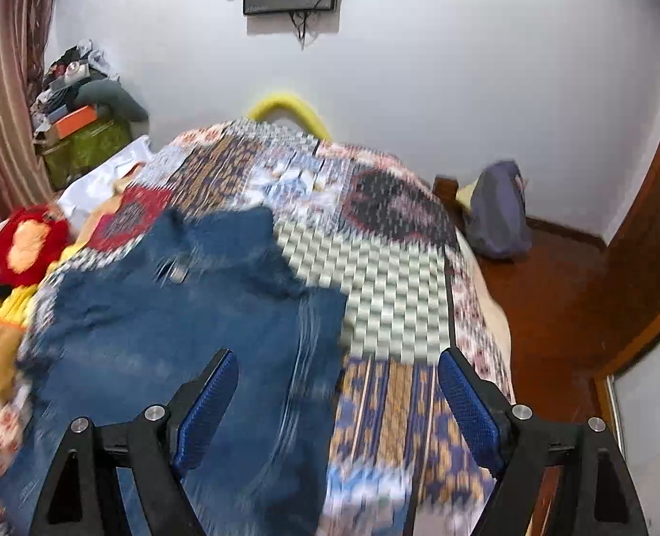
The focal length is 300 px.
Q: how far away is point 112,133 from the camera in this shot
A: The depth is 118.8 centimeters.
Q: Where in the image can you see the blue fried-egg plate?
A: I can't spot any blue fried-egg plate.
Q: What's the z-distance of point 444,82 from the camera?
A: The camera is 101.9 centimeters from point 444,82.
